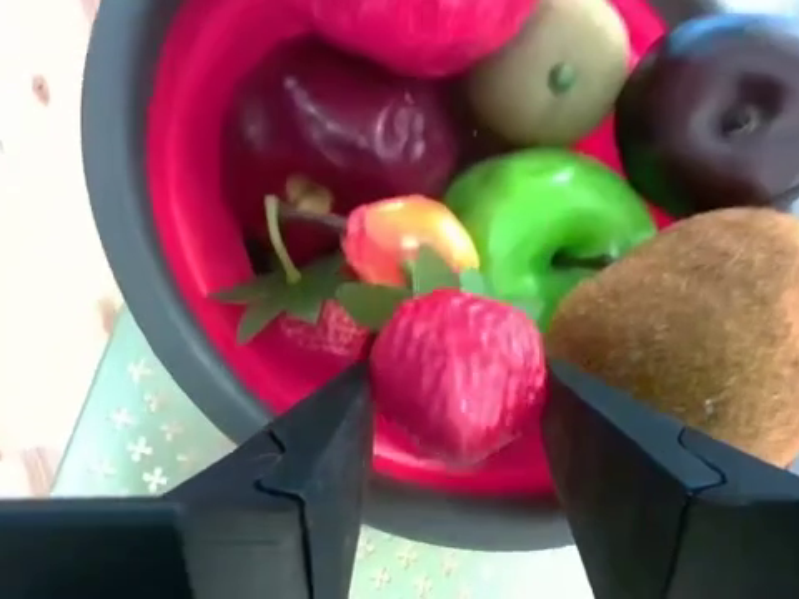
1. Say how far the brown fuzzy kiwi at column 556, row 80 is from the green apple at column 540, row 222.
approx. 40 mm
